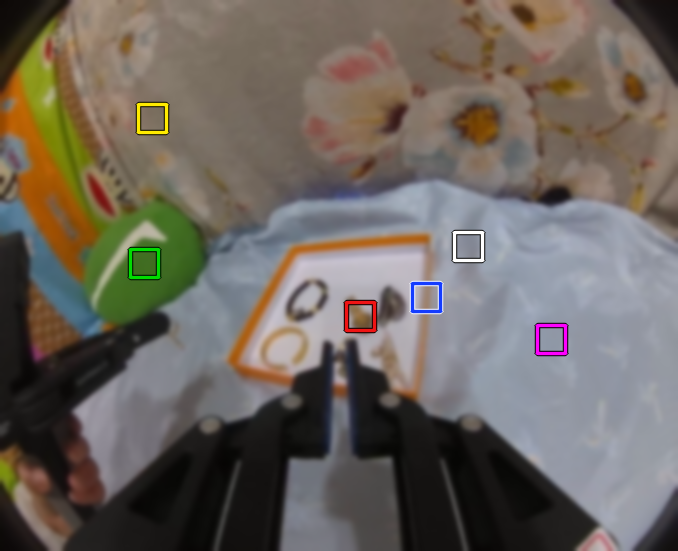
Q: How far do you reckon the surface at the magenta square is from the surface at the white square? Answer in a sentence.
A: I get 15.4 cm.
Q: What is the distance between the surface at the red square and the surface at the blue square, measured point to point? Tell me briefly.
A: Around 7.5 cm, point to point.
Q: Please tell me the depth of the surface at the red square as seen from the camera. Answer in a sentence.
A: The surface at the red square sits about 29.1 cm away.
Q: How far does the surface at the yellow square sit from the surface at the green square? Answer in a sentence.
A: It comes to 31.6 cm.
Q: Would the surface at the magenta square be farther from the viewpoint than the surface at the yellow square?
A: no
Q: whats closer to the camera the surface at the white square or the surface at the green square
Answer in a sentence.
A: The surface at the white square sits closer.
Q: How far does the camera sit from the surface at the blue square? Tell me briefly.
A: Roughly 26.8 cm.
